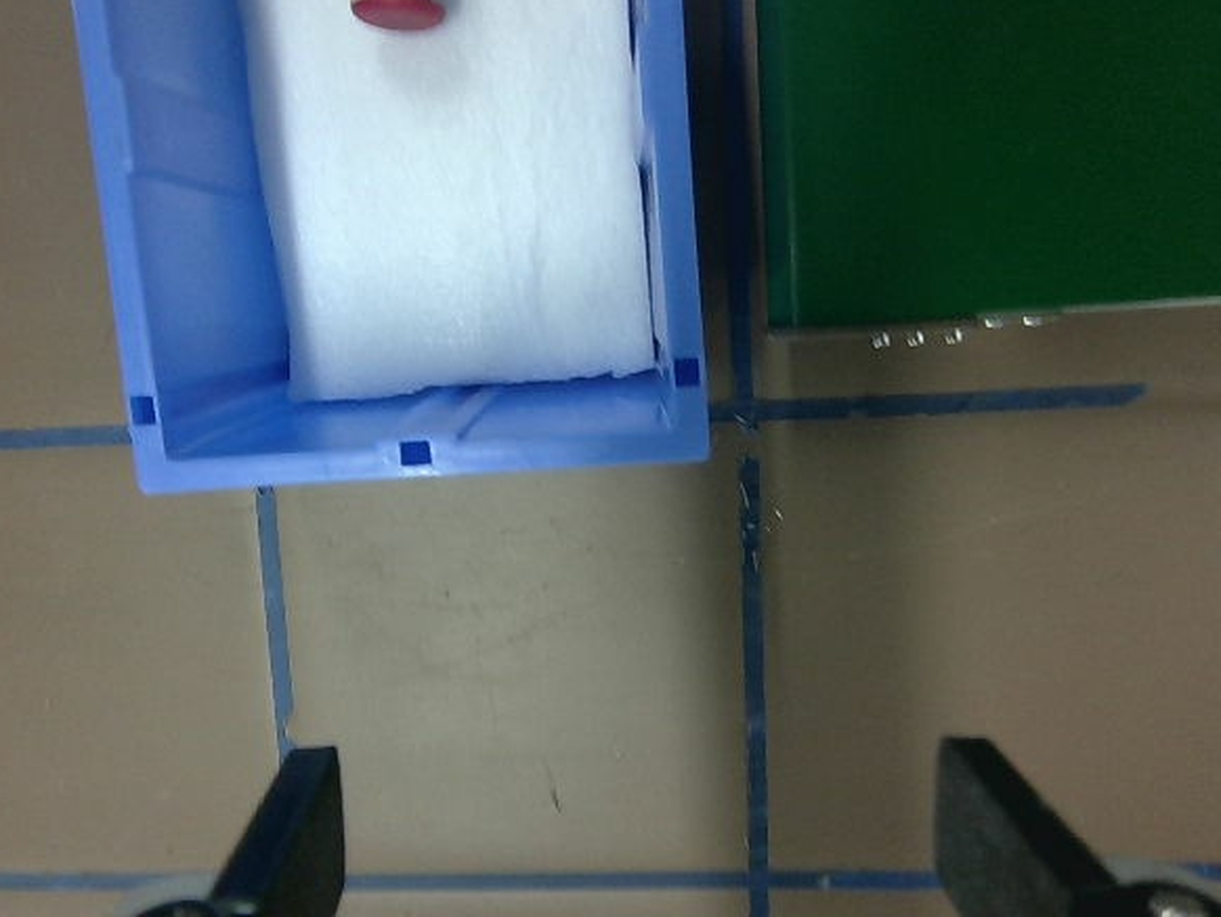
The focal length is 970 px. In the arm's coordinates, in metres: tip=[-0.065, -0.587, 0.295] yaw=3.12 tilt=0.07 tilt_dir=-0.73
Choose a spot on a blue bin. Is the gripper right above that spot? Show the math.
Blue bin: at (202, 330)
Going straight down, the gripper lands at: (621, 495)
Gap right in the picture ~ -0.151 m
Gap up in the picture ~ 0.080 m
Picture right, in the arm's axes = (cos(yaw), sin(yaw)) = (cos(3.12), sin(3.12)) = (-1.000, 0.022)
Picture up, in the arm's axes = (-sin(yaw), cos(yaw)) = (-0.022, -1.000)
Move = gap right * picture right + gap up * picture up = -0.151 * (-1.000, 0.022) + 0.080 * (-0.022, -1.000) = (0.149, -0.083) m
New position = tip + move = (-0.065, -0.587) + (0.149, -0.083) = (0.084, -0.670) m
Distance to move = sqrt(0.149**2 + (-0.083)**2) = 0.171 m
Lined up (within 0.02 m)? 0.171 >= 0.02, so no
